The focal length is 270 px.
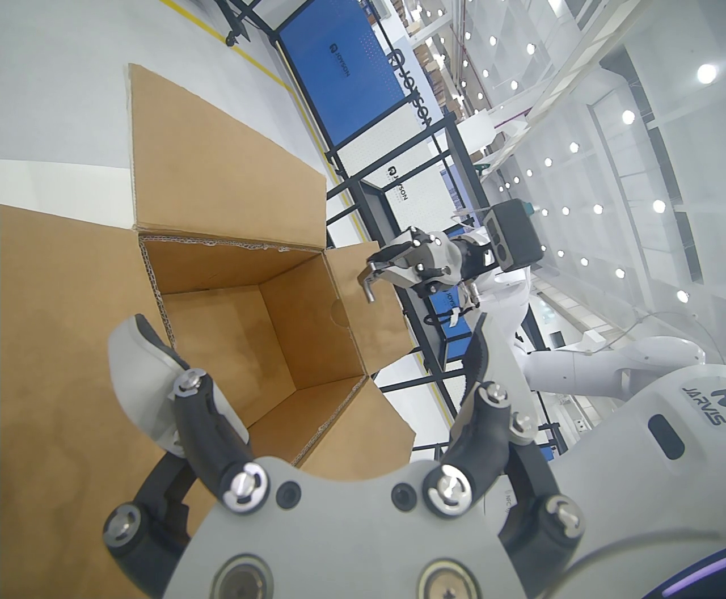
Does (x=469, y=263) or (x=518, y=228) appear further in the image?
(x=469, y=263)

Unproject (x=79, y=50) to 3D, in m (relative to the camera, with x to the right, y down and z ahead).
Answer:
(-1.128, -1.068, 0.969)

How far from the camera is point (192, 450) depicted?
70 millimetres

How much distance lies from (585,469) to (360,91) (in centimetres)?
341.5

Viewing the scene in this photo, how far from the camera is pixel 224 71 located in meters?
1.854

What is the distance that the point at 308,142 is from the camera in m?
2.748

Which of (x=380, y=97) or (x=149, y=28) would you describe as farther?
(x=380, y=97)

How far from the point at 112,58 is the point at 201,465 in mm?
1876

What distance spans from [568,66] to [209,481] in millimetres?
5275

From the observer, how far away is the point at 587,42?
2772 mm

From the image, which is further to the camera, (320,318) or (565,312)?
(565,312)

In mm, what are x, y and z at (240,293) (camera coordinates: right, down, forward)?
(-184, -18, 464)

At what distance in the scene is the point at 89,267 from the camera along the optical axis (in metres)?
0.147

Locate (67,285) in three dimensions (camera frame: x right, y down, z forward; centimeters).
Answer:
(-14.6, -1.0, 13.2)

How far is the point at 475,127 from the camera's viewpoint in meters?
3.908

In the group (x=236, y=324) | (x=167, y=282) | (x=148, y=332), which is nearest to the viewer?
(x=148, y=332)

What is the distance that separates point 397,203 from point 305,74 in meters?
1.775

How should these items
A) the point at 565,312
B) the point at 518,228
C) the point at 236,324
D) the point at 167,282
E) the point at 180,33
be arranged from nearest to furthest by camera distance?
the point at 518,228 → the point at 167,282 → the point at 236,324 → the point at 180,33 → the point at 565,312

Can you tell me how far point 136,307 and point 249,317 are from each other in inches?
11.83

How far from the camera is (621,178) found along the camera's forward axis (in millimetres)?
3853

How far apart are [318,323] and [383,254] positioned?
0.217m

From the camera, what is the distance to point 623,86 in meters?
3.384

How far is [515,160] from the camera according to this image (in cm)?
521.4
